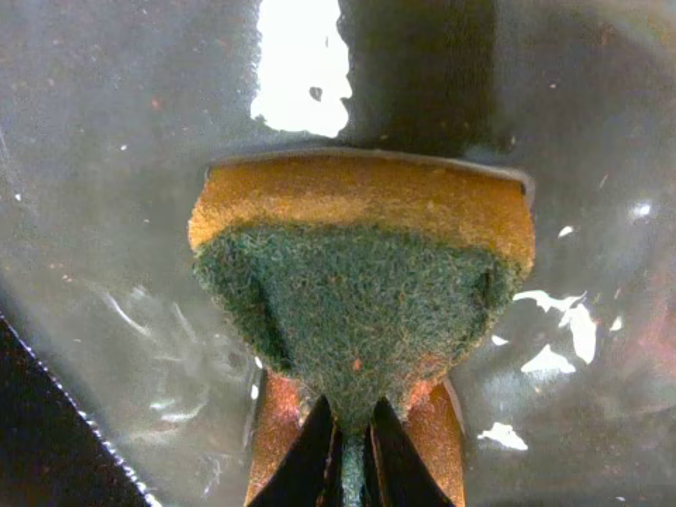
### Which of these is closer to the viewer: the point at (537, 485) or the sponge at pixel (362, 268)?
sponge at pixel (362, 268)

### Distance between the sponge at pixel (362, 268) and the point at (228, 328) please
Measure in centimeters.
4.1

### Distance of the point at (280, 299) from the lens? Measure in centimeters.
9.3

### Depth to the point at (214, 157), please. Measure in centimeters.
9.0

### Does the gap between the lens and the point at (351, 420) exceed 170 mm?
No.

